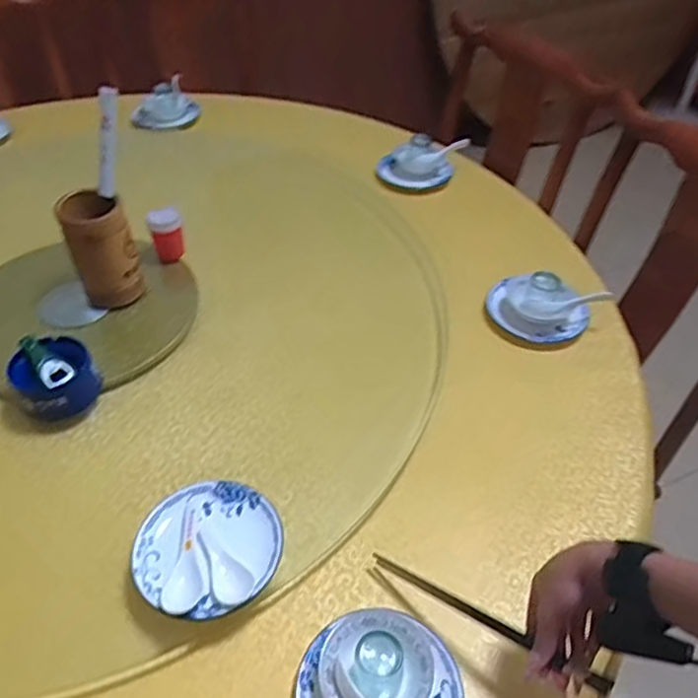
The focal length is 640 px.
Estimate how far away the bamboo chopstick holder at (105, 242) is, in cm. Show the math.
Endpoints: (82, 189), (125, 307)
True size: about 19.2 cm
Size in pixels = sqrt((125 - 82)^2 + (307 - 189)^2) = 126 px
Depth = focal length * true size / size in pixels = 640 * 19.2 / 126 = 97.5 cm
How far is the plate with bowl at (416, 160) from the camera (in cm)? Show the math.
Endpoints: (376, 175), (469, 140)
True size: about 21.4 cm
Size in pixels = sqrt((469 - 376)^2 + (175 - 140)^2) = 99 px
Depth = focal length * true size / size in pixels = 640 * 21.4 / 99 = 138.3 cm
